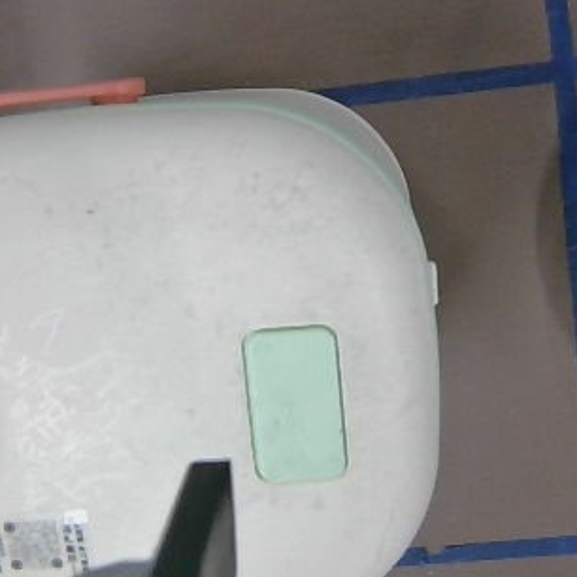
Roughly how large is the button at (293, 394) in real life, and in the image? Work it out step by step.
True size ≈ 4.6 cm
Edges: (287, 326), (302, 482)
Apparent size = √((302 − 287)² + (482 − 326)²) = 157 px
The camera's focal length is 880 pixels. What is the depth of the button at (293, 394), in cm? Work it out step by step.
Distance from the camera = focal length × true size ÷ apparent size = 880 × 4.6 ÷ 157 = 25.8 cm
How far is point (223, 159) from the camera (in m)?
0.238
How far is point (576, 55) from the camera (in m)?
0.403
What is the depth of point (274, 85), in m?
0.414
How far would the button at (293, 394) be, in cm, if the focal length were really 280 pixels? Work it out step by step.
Distance from the camera = focal length × true size ÷ apparent size = 280 × 4.6 ÷ 157 = 8.2 cm
